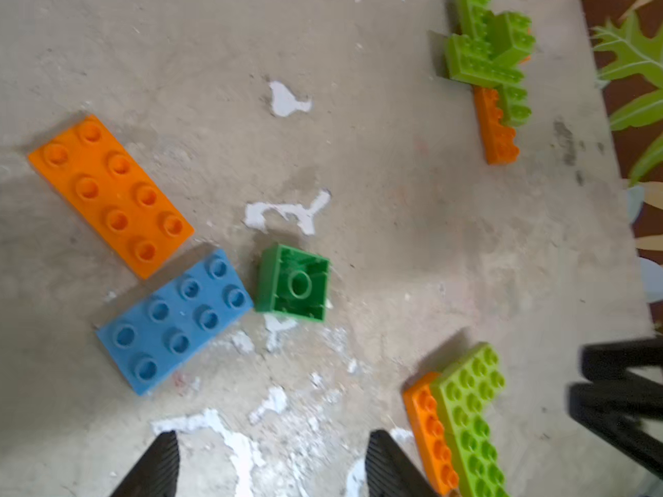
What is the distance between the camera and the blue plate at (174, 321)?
0.142 metres
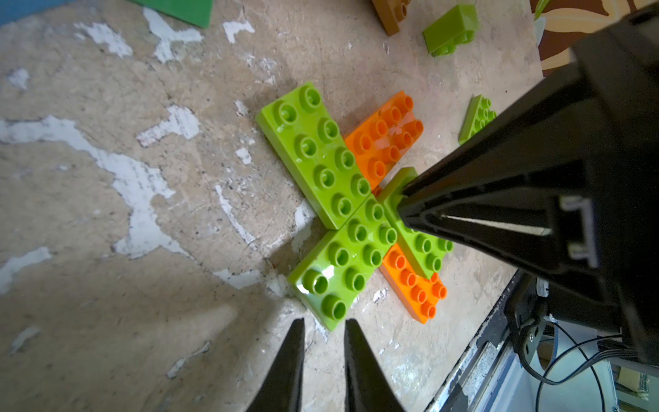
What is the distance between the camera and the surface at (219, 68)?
0.108 metres
